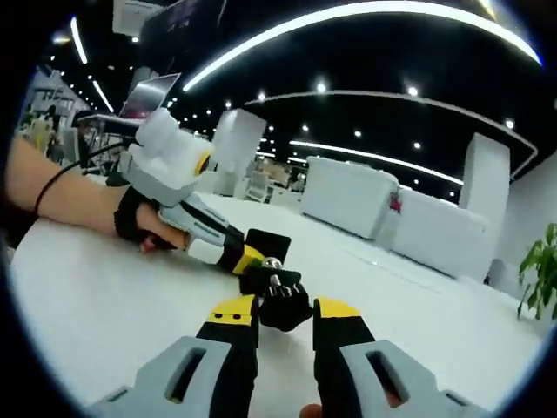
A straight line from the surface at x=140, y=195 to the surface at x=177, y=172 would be 1.9 in long.
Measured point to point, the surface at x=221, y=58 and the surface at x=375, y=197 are 110.9 in apart.
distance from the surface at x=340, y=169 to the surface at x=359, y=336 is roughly 29.7 in
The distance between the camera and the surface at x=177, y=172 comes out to 5.3 in.
